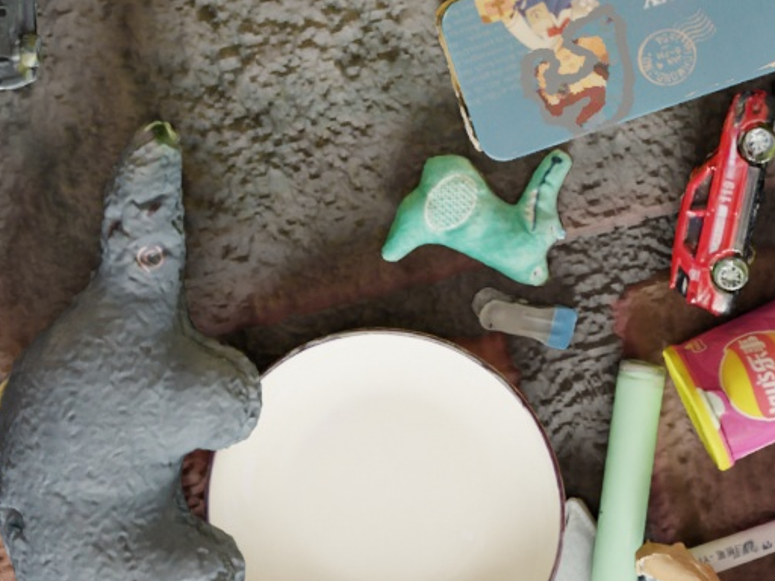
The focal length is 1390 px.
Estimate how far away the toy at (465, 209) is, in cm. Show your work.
Endpoints: (387, 234), (565, 234)
Real size ~ 9.5 cm
Apparent size = 565 - 387 = 178 px
Depth = focal length * real size / apparent size = 1390 * 9.5 / 178 = 74.2 cm
